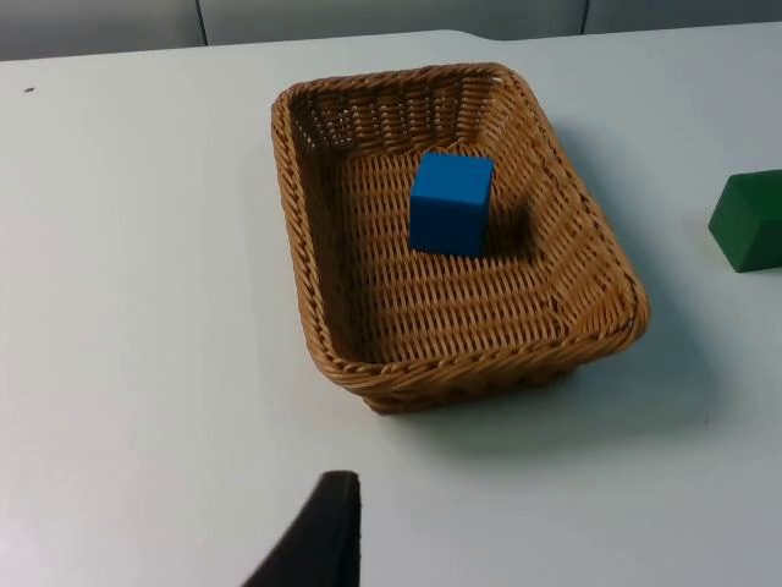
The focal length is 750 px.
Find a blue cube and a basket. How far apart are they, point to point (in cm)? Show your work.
Blue cube: pixel (452, 201), depth ≈ 50.0 cm
Basket: pixel (585, 245), depth ≈ 48.2 cm
Gap across the image ≈ 8.9 cm
Depth gap = 50.0 - 48.2 = 1.8 cm
Straight-line distance = √(gap across the image² + depth gap²) = √(8.9² + 1.8²) = 9.1 cm
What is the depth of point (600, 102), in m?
0.681
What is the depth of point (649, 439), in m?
0.452
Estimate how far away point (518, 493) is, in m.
0.430
